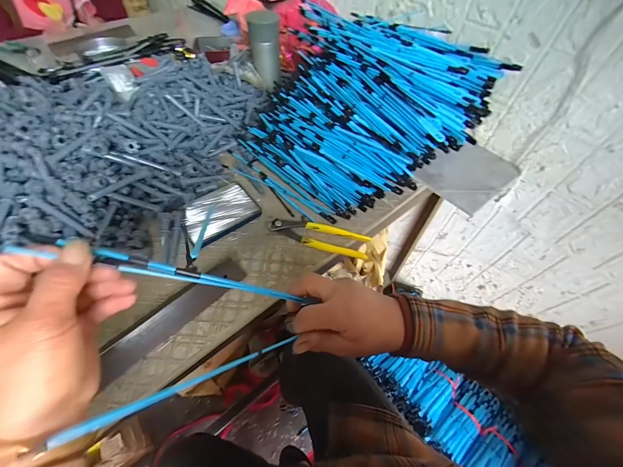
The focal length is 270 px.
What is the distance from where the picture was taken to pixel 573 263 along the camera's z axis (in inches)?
21.93

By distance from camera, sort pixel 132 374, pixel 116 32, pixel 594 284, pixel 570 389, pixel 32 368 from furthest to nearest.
pixel 116 32 > pixel 594 284 > pixel 132 374 > pixel 570 389 > pixel 32 368

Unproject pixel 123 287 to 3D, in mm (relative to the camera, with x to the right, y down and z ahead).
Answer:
(-153, 44, 218)

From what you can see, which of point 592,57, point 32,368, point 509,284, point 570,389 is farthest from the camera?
point 509,284

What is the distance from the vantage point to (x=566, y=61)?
0.42 metres

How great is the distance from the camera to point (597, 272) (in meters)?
0.53

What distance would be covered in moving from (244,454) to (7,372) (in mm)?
548

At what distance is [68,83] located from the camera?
62.0cm

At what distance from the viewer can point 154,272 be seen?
0.22 meters

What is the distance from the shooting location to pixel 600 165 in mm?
451

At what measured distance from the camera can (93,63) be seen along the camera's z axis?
2.217 feet

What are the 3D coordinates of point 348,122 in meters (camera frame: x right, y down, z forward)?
(0.065, -0.196, 0.472)

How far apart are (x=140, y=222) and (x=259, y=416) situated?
804 millimetres

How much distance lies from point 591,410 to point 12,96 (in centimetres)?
95.8

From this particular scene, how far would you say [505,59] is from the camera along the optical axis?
48.5 centimetres

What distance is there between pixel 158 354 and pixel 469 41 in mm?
739

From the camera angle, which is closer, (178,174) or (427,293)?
(178,174)

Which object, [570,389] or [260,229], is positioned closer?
[570,389]

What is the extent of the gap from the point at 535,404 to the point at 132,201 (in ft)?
1.89

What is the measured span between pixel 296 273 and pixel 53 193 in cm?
38.5

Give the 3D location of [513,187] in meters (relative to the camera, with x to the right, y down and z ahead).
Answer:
(0.426, -0.098, 0.565)

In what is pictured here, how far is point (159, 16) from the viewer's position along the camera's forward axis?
1035mm

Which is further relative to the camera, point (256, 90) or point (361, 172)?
point (256, 90)
